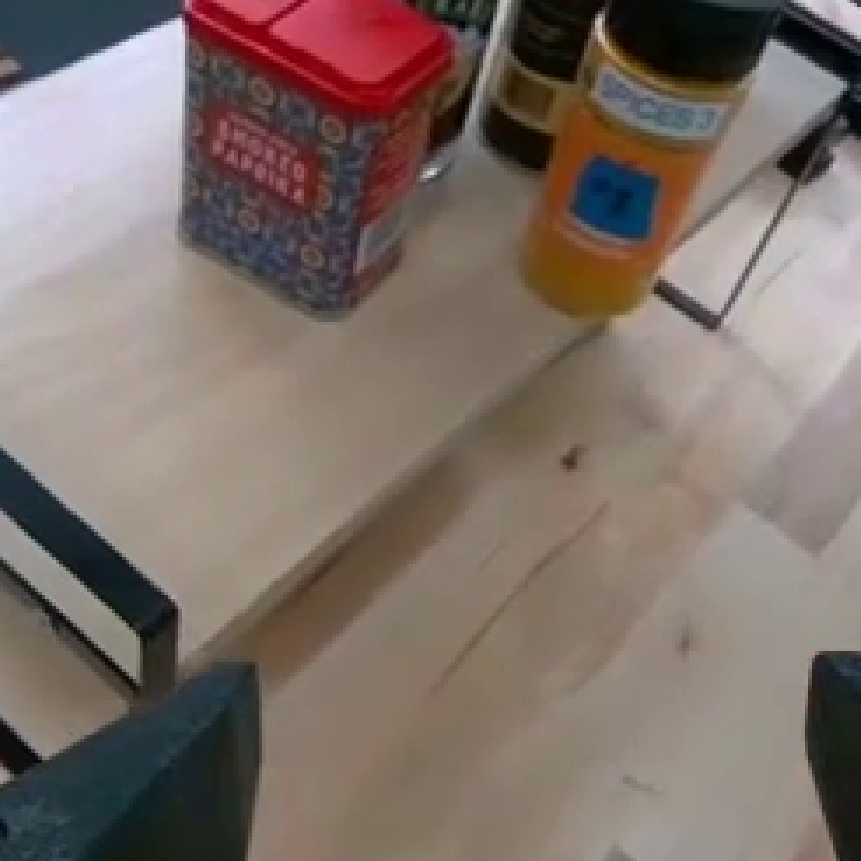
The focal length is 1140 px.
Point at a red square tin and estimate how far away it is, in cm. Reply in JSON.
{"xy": [313, 57], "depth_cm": 28.7}
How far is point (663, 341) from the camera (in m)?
0.585
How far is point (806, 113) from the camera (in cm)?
46.8
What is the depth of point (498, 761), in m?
0.432
